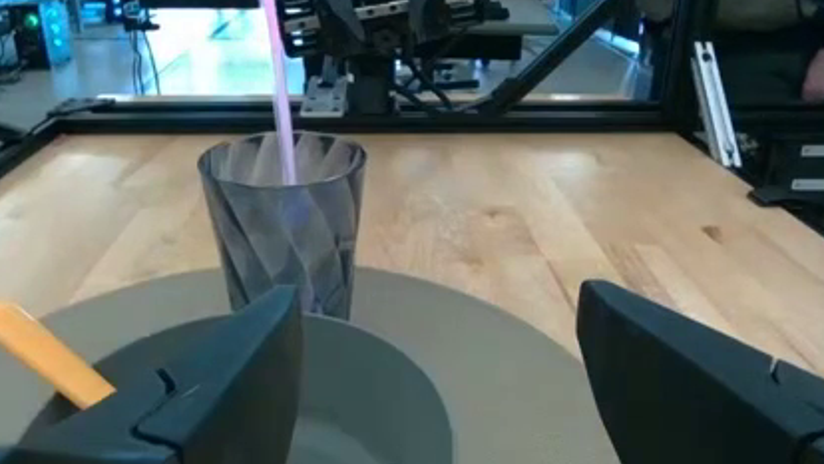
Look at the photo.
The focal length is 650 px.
teleop check: sideways distance from claw to the grey bowl seen at (375, 423)? Reply in plain English.
The TCP must translate sideways to align with the grey bowl seen at (375, 423), by 1.2 cm left.
In which direction and by how much should the end effector translate sideways to align with the orange handle seen at (6, 323)? Reply in plain English.
Measured sideways from the fingers, the position of the orange handle seen at (6, 323) is 16.1 cm left.
In the gripper's frame of reference, is the grey bowl seen at (375, 423) up or down from the jaws' axis, and how much? Reply in plain English.
The up/down offset of the grey bowl seen at (375, 423) from the tool axis, in the gripper frame, is 14.4 cm down.
Quick check: fingertips to the orange handle seen at (6, 323), along the approach axis, how far? Reply in plain English.
The gripper's remaining advance to be level with the orange handle seen at (6, 323) is 12.9 cm.
